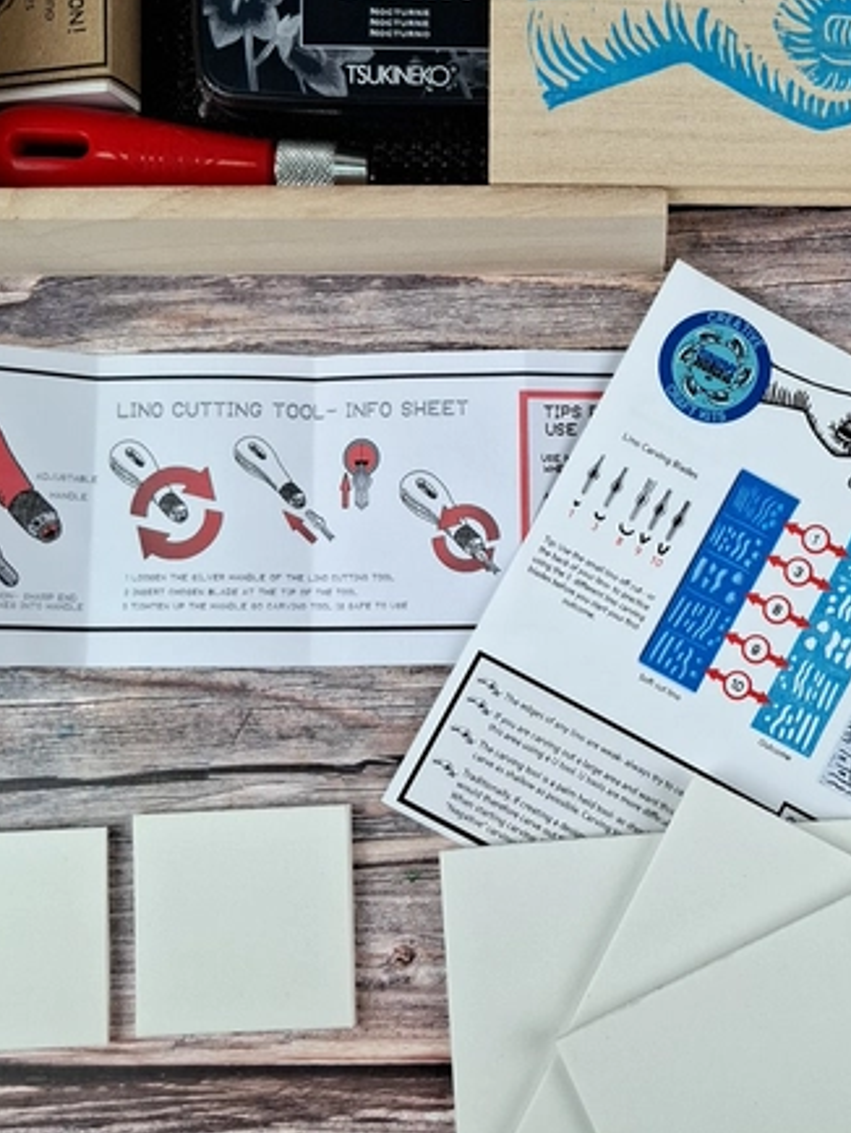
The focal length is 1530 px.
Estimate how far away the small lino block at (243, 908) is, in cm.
35.7
